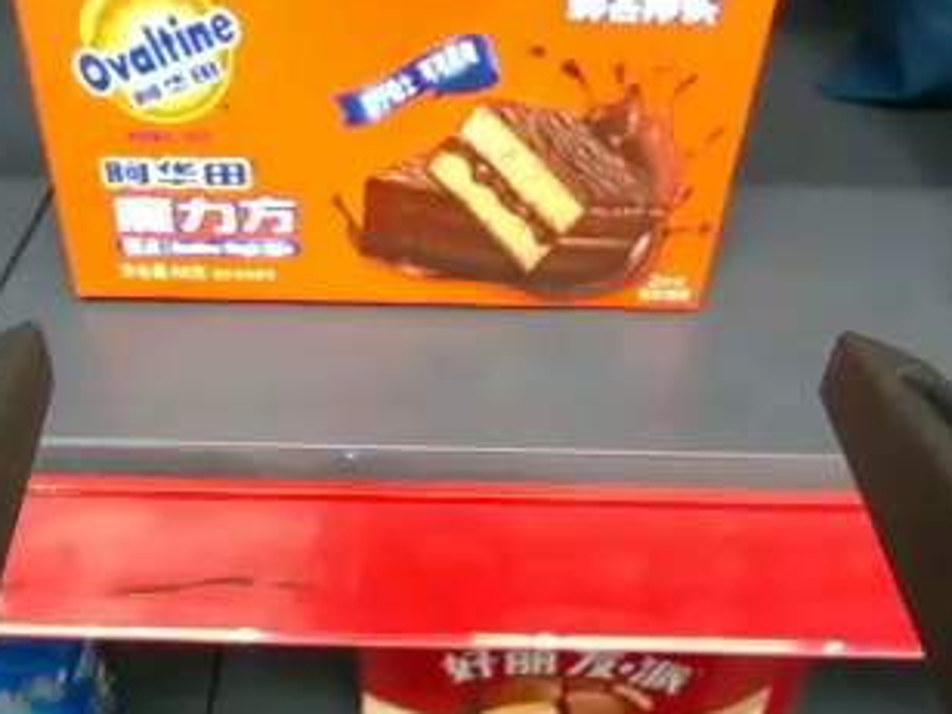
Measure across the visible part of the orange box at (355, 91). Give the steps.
Real size ≈ 17.0 cm
Opposite edges: (32, 86), (749, 98)
Apparent size = √((749 − 32)² + (98 − 86)²) = 717 px
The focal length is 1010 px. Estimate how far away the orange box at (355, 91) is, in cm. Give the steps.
Distance from the camera = focal length × real size / apparent size = 1010 × 17.0 / 717 = 23.9 cm
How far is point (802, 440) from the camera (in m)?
0.235
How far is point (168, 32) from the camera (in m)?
0.233
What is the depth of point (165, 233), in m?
0.267
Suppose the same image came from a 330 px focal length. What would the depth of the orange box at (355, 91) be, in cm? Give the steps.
Distance from the camera = focal length × real size / apparent size = 330 × 17.0 / 717 = 7.8 cm
